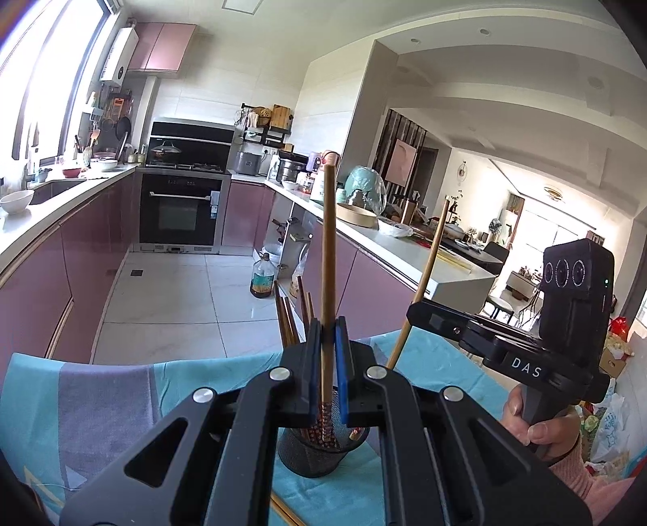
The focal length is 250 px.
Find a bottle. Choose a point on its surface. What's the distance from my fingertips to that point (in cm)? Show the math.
Where the fingertips would meet: at (325, 326), depth: about 13.1 cm
Bottle: at (263, 272), depth: about 167.0 cm
Ahead = object depth - fingertip depth = 167.0 - 13.1 = 153.9 cm
Right of the fingertips: about -42.3 cm
Down from the fingertips: about 4.5 cm
Straight-line distance = sqrt(ahead^2 + right^2 + down^2) = sqrt(153.9^2 + (-42.3)^2 + 4.5^2) = 159.7 cm
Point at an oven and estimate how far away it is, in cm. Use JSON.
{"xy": [182, 205], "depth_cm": 178.9}
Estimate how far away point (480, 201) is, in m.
4.53
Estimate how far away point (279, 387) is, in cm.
6.7
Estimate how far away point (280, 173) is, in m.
1.91
